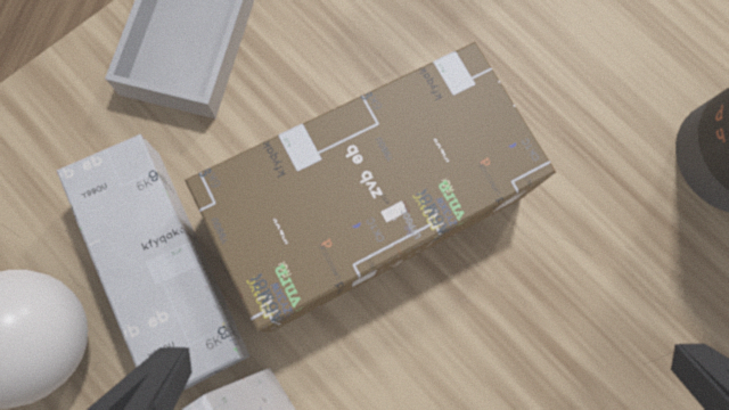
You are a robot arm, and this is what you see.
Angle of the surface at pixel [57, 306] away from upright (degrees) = 26°
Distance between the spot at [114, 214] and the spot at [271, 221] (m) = 0.056 metres
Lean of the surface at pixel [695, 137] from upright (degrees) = 1°
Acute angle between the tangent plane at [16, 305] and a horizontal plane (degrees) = 36°
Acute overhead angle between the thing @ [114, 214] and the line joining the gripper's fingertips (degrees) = 64°
